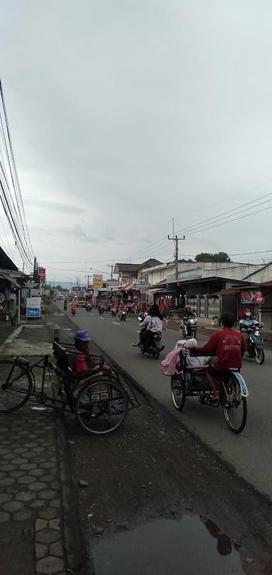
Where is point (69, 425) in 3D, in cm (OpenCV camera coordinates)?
(-93, 191, 557)

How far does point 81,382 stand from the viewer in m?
5.12

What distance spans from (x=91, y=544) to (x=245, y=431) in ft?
10.2

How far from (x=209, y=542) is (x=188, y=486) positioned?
876 mm

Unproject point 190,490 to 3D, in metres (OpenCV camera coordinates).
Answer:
(0.50, 1.88, 3.71)

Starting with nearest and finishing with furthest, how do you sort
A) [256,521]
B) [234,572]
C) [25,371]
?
[234,572], [256,521], [25,371]

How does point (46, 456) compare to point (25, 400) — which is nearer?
point (46, 456)

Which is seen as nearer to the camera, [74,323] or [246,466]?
[246,466]

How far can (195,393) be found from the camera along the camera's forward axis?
603cm

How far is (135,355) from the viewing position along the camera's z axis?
12852 millimetres

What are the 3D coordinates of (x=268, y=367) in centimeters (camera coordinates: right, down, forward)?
(360, 217, 1087)

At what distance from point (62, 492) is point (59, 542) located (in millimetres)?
706

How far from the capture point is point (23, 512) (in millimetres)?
3182

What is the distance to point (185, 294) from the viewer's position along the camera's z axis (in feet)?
128

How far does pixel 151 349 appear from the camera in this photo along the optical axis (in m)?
12.6

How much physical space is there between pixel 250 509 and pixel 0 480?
7.42 feet

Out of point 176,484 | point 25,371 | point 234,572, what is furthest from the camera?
point 25,371

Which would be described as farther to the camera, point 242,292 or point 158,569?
point 242,292

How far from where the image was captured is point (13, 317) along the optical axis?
2344cm

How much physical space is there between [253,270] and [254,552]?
3242 centimetres

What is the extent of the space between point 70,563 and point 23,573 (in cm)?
31

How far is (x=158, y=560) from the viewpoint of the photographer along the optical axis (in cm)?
271

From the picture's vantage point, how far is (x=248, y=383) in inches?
334
